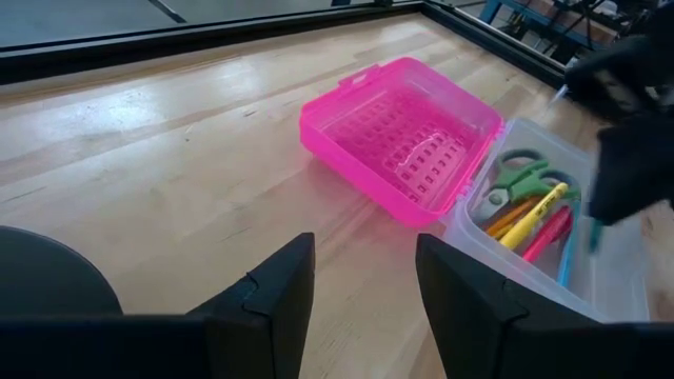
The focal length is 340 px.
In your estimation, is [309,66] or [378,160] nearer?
[378,160]

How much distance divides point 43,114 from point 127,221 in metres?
0.11

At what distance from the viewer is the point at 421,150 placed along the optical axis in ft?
1.07

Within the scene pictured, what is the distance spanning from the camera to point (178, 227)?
0.20m

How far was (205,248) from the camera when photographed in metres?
0.20

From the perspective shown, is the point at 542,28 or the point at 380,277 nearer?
the point at 380,277

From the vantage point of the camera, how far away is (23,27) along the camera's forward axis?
4.736ft

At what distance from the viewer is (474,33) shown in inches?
25.02

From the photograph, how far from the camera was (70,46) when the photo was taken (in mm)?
265

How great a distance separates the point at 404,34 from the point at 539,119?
25.4cm

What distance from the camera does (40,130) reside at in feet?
0.73

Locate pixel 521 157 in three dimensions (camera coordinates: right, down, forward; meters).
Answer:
(0.189, -0.037, 0.353)

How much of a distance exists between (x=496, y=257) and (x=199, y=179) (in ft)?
0.67

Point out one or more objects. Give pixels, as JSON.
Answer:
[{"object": "clear tray", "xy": [606, 290]}]

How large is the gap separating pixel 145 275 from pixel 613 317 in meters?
0.31

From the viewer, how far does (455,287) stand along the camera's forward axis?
0.08m

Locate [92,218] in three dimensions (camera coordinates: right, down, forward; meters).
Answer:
(-0.141, 0.015, 0.192)

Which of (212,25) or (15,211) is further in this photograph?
(212,25)
